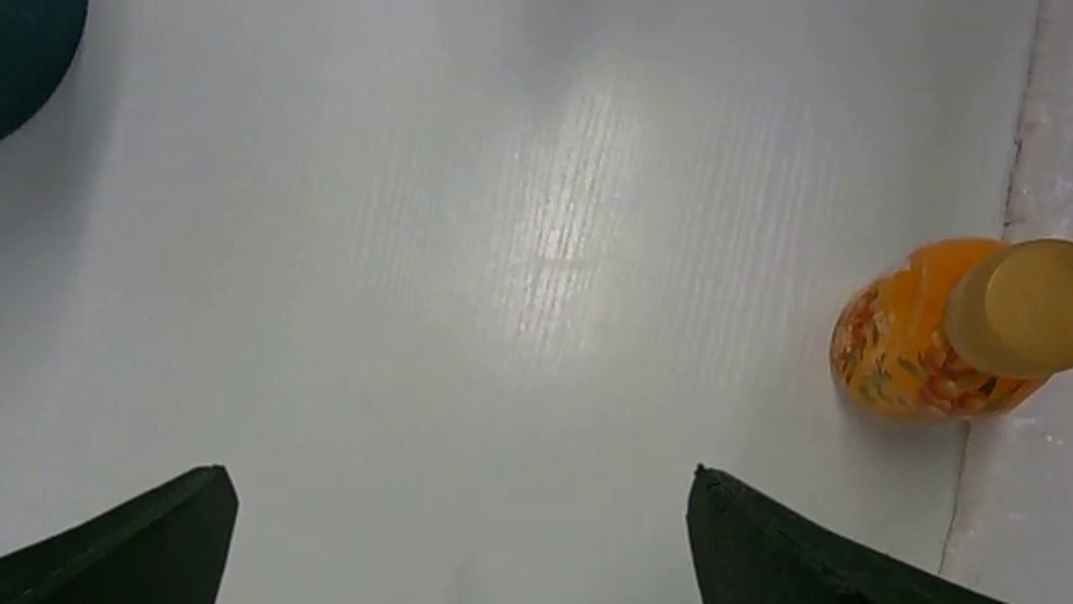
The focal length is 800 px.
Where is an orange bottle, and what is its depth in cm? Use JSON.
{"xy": [959, 333], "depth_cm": 24.6}
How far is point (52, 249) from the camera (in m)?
0.400
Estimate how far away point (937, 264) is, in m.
0.271
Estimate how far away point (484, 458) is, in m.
0.362
